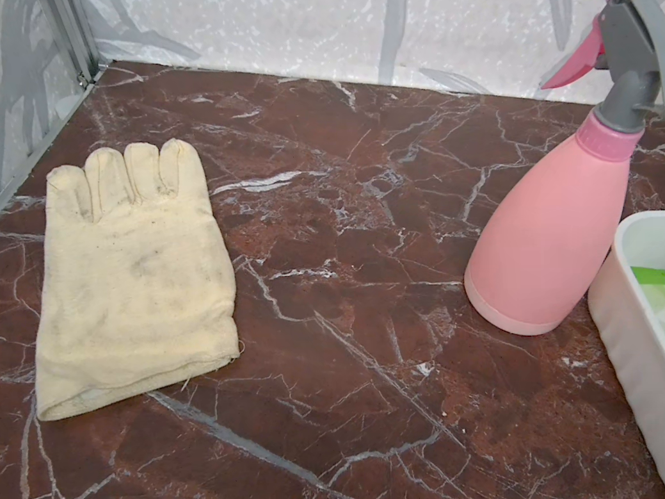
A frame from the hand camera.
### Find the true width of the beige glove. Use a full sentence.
From the image, the width of the beige glove is estimated at 5.6 inches.

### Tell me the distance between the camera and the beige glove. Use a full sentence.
The depth of the beige glove is 13.0 inches.

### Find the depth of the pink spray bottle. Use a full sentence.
The pink spray bottle has a depth from the camera of 10.8 inches.

